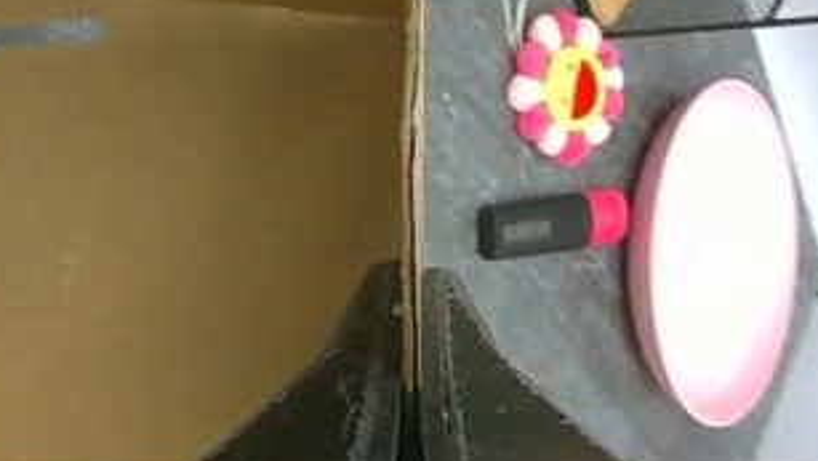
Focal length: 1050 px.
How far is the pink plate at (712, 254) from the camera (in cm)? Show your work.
Actual size ≈ 19.1 cm
Opposite edges: (714, 86), (714, 425)
Apparent size = 425 - 86 = 339 px
Depth = focal length × actual size / apparent size = 1050 × 19.1 / 339 = 59.2 cm
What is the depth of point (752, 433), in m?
0.694
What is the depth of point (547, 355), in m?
0.502
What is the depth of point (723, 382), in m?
0.612
